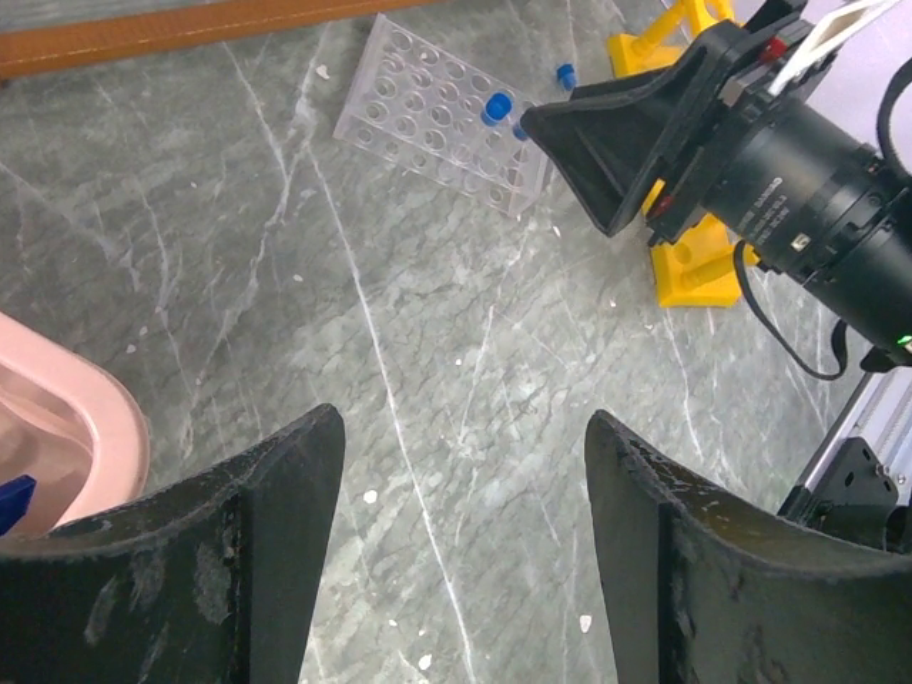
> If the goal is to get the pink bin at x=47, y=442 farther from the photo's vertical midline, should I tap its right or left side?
right
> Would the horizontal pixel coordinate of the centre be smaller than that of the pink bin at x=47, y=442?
no
